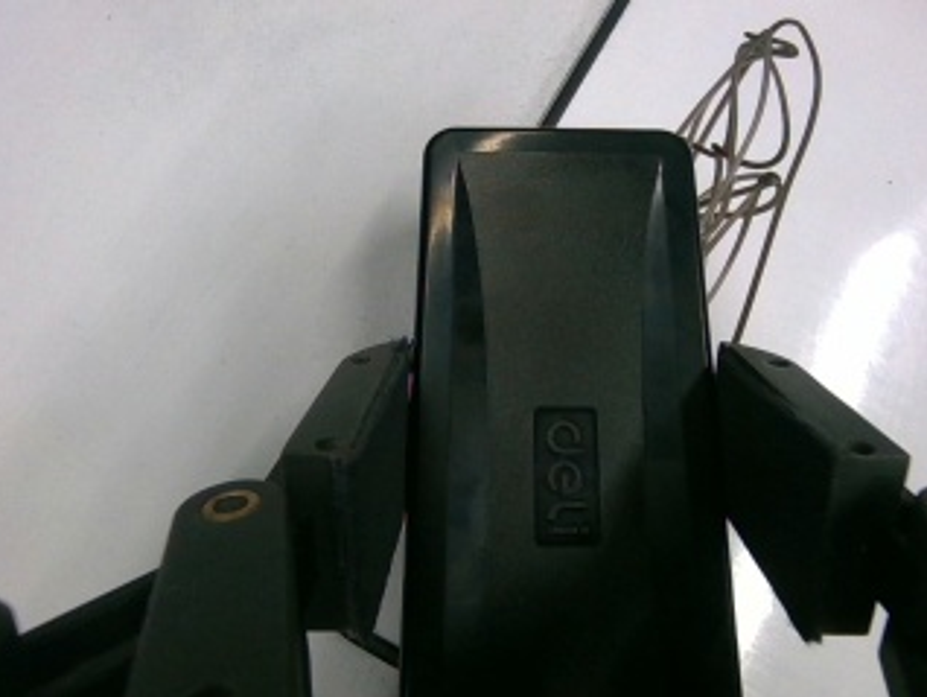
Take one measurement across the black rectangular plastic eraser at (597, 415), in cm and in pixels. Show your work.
Actual span ≈ 4.0 cm
Endpoints: (415, 415), (709, 415)
Span in the image = 709 − 415 = 294 px
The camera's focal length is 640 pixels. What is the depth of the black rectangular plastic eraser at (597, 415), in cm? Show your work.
Distance from the camera = focal length × actual span / span in the image = 640 × 4.0 / 294 = 8.7 cm
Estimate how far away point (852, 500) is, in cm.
6.5
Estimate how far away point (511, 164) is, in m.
0.097
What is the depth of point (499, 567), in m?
0.080
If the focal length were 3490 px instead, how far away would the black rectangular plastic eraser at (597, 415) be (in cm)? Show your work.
Distance from the camera = focal length × actual span / span in the image = 3490 × 4.0 / 294 = 47.5 cm
